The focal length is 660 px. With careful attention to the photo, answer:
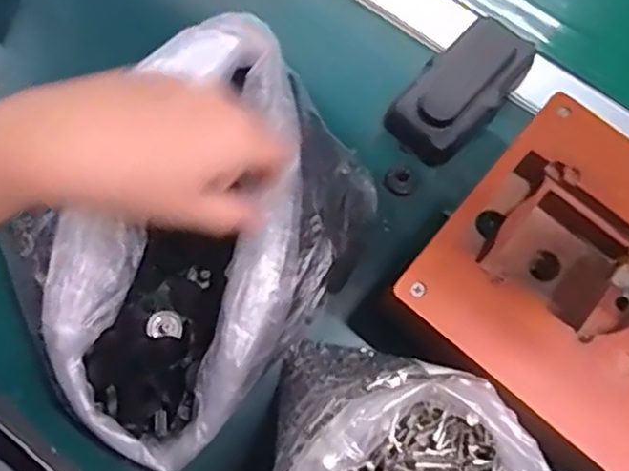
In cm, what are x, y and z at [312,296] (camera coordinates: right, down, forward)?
(-0.1, 3.3, 36.1)

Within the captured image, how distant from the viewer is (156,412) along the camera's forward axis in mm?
351

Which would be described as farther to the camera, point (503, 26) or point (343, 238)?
point (503, 26)

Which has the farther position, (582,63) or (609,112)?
(582,63)

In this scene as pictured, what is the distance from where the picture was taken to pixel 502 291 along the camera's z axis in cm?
33.4

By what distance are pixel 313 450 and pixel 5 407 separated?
0.184 meters

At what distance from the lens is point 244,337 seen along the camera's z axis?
332mm

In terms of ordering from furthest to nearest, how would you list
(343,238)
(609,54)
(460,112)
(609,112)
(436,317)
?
(609,54) > (609,112) > (460,112) > (343,238) > (436,317)

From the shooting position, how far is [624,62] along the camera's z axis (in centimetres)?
105.3

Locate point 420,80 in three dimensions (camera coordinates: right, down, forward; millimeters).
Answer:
(68, -101, 428)

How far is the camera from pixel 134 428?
1.142ft

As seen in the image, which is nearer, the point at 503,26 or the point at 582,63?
the point at 503,26

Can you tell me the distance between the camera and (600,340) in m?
0.330

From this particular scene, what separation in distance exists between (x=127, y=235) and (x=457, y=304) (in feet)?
0.577

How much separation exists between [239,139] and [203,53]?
94mm

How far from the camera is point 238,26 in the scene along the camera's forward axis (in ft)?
1.173

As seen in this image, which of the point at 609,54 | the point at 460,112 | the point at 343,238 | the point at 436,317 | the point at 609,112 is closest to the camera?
the point at 436,317

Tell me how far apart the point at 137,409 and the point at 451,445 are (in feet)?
0.533

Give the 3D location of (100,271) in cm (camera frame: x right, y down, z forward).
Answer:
(-11.3, 1.9, 34.3)

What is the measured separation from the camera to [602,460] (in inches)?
12.38

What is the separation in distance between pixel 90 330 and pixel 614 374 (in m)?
0.260

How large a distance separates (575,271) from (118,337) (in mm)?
253

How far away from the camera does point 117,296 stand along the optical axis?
0.350 meters
